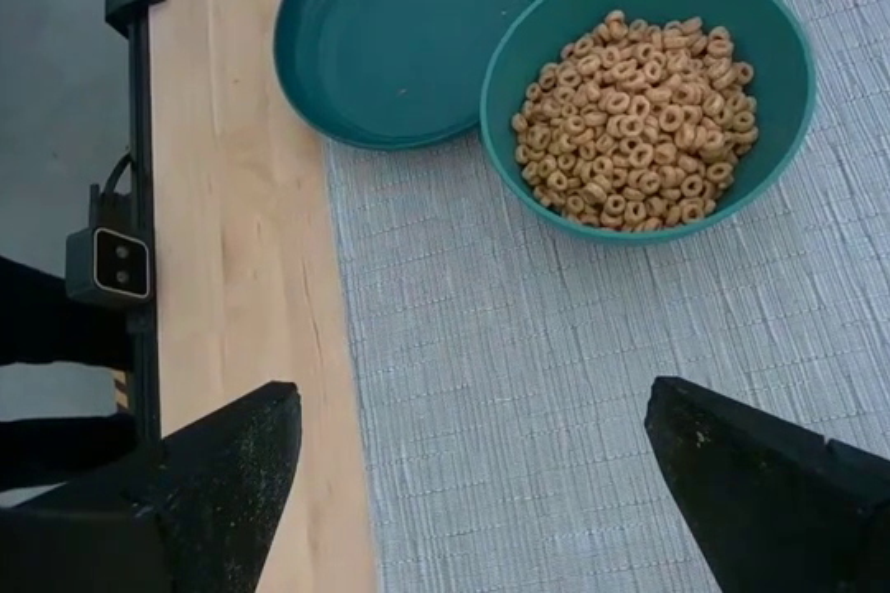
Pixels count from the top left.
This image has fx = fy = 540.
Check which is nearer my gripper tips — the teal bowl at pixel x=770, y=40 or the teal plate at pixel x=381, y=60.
the teal bowl
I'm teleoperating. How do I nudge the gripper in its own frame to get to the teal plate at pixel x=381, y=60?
left 0.045 m, then up 0.082 m, then forward 0.319 m
